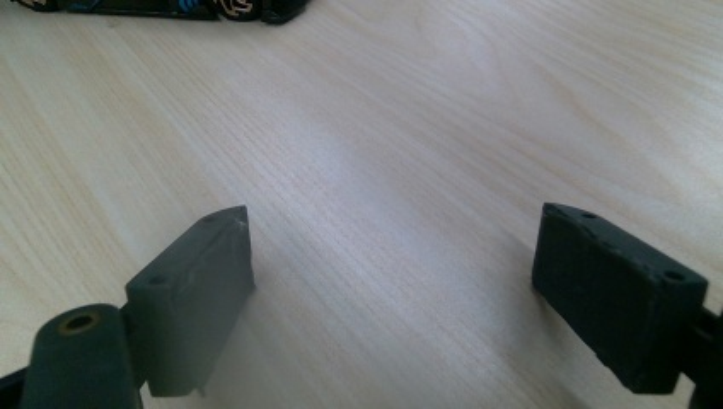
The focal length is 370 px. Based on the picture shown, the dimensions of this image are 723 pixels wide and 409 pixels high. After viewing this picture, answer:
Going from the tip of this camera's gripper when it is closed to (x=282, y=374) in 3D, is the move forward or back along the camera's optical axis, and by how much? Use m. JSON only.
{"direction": "back", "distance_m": 0.020}

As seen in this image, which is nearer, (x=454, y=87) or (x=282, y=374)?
(x=282, y=374)

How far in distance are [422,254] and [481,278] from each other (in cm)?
1.8

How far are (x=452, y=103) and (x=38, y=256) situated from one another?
0.463ft

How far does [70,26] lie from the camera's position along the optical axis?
159mm

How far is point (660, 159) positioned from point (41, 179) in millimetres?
204

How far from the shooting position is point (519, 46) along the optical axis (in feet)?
0.487

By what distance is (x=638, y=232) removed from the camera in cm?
10.9

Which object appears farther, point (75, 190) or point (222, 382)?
point (75, 190)

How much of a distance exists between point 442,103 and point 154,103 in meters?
0.107

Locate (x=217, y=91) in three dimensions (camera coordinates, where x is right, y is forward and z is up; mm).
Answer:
(-54, 139, 43)

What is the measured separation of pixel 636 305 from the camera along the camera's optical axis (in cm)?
6.2

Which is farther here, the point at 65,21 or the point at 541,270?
the point at 65,21

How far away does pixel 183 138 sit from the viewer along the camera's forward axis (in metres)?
0.128

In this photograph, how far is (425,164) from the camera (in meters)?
0.122

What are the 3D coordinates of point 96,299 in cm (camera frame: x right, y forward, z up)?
(-7.3, 10.2, -2.6)

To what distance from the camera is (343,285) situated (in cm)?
10.3

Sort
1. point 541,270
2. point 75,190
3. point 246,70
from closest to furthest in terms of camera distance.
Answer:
point 541,270 → point 75,190 → point 246,70

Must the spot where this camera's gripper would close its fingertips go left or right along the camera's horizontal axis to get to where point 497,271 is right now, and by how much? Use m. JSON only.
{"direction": "right", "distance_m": 0.030}

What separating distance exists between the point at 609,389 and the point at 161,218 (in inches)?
5.15

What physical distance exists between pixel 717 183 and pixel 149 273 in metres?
0.159

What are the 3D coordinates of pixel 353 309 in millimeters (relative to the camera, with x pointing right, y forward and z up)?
(-2, 99, -28)

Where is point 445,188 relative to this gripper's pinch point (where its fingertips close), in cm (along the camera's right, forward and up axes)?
(1.8, 0.5, 1.4)

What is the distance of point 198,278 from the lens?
0.066 meters

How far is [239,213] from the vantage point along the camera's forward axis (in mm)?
88

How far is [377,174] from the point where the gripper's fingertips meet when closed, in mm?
20

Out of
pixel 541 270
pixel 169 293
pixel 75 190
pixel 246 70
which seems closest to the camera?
pixel 169 293
